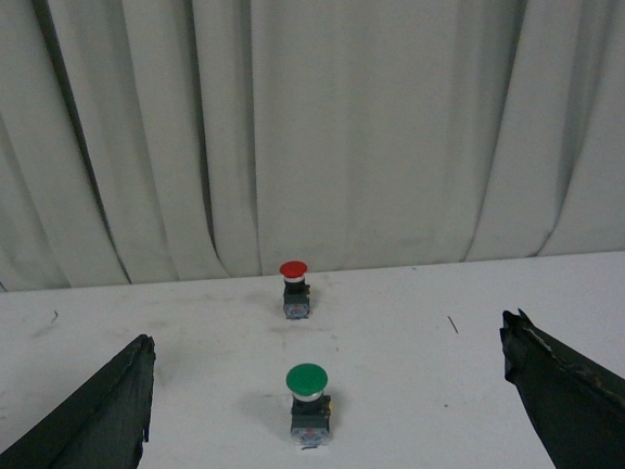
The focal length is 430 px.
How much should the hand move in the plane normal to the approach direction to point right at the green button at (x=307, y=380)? It's 0.018m right and 0.239m down.
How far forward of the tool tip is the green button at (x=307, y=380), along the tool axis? 0.201m or so.
